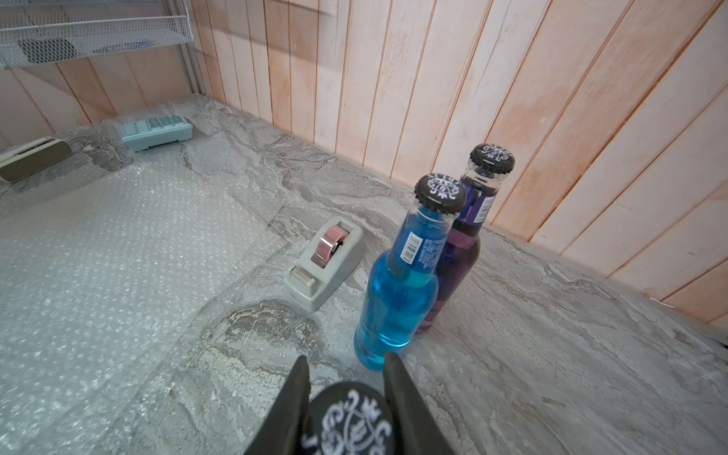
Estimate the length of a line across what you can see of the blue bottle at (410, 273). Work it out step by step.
Physical span ≈ 4.9 cm
Edge pixels: (374, 262), (437, 281)
Span in the image = √((437 − 374)² + (281 − 262)²) = 66 px
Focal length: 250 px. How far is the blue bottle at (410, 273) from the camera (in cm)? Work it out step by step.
Depth = focal length × physical span ÷ span in the image = 250 × 4.9 ÷ 66 = 18.6 cm
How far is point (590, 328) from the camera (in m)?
0.324
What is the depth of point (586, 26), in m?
0.292
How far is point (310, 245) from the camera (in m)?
0.330
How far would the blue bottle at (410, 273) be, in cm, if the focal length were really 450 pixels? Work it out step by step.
Depth = focal length × physical span ÷ span in the image = 450 × 4.9 ÷ 66 = 33.4 cm
